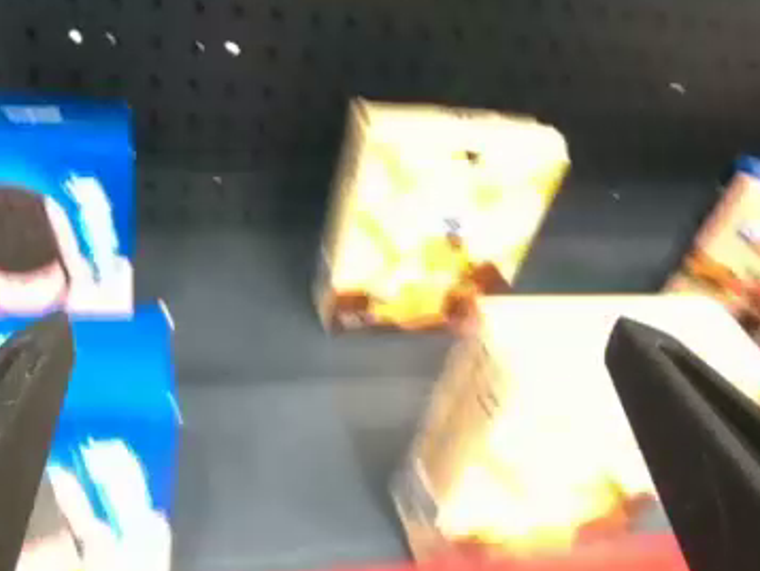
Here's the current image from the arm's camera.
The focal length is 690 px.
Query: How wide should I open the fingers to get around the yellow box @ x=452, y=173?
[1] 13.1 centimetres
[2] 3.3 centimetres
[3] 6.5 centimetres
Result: [1]
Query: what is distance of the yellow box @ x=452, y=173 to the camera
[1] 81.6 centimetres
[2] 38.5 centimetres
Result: [2]
